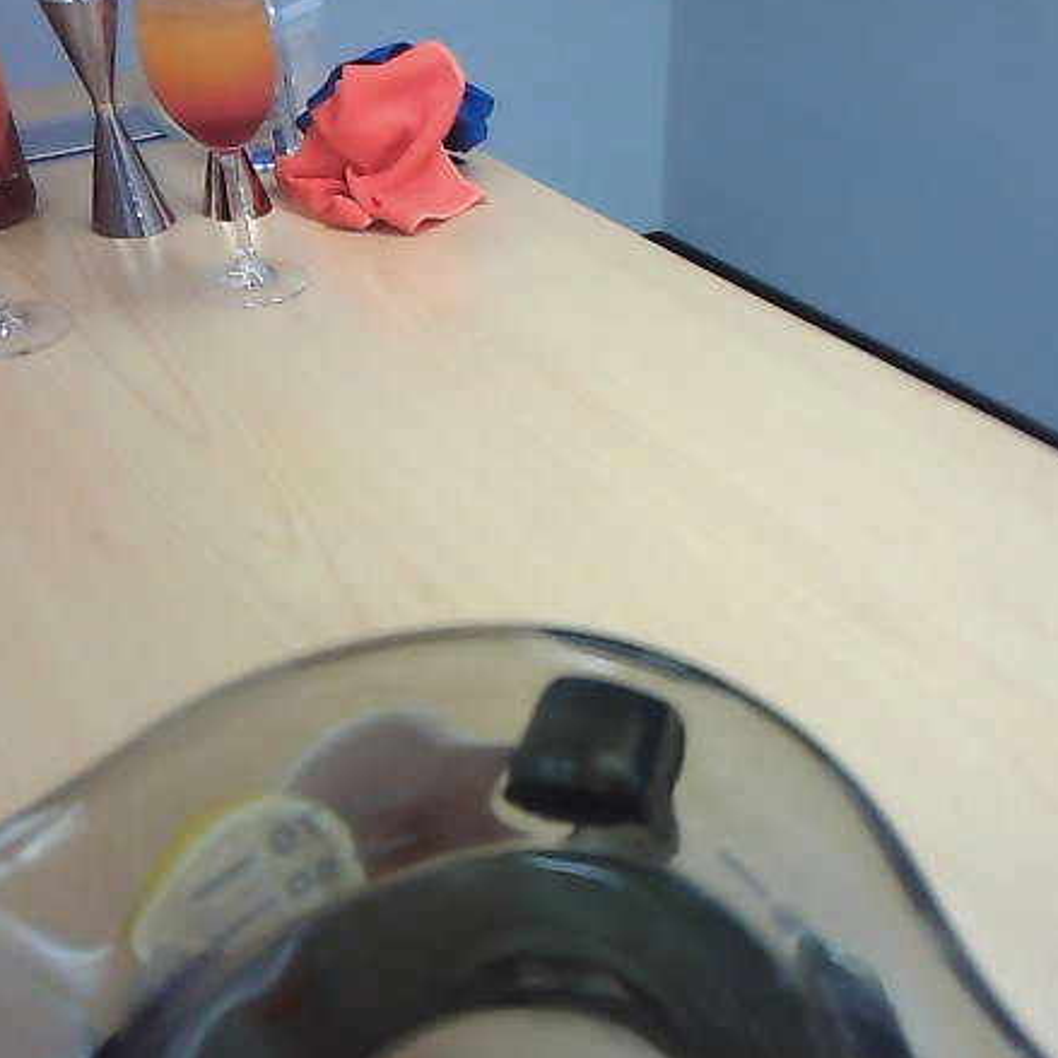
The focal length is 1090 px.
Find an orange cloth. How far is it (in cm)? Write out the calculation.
Pixel: (381, 136)
Endpoints: (361, 60), (387, 229)
Span in the image = √((387 − 361)² + (229 − 60)²) = 171 px
Real span ≈ 12.5 cm
Distance = focal length × real span / span in the image = 1090 × 12.5 / 171 = 79.7 cm
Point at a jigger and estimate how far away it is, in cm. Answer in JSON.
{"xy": [128, 189], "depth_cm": 81.4}
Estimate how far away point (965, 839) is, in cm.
40.8
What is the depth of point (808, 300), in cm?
234.9
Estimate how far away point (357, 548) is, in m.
0.536
